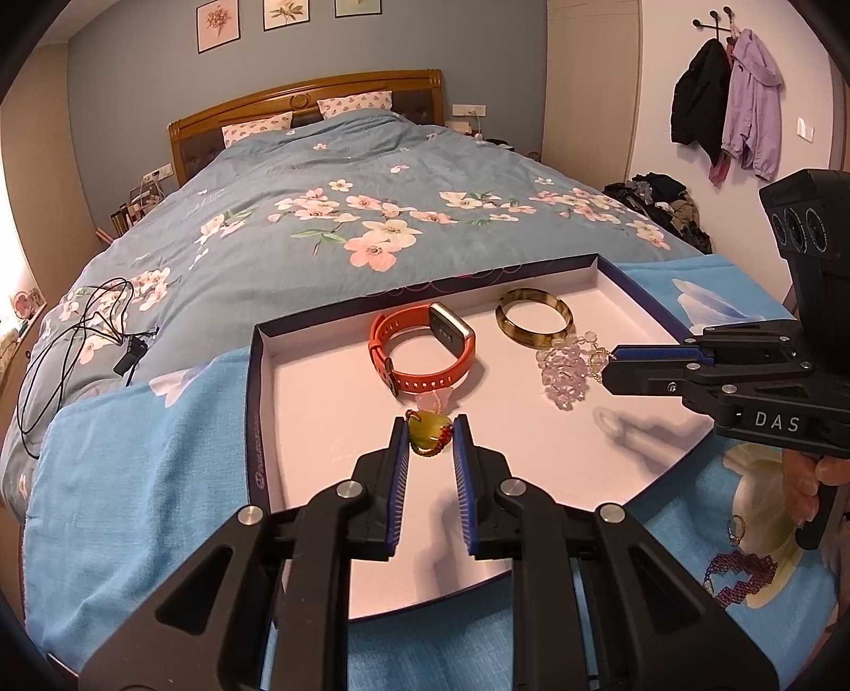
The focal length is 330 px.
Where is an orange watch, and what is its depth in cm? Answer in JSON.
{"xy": [450, 329], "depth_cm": 21.1}
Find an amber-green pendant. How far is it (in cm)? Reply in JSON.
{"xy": [429, 430], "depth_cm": 12.4}
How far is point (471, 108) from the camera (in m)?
1.870
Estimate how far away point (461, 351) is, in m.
0.209
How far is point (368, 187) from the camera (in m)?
0.754
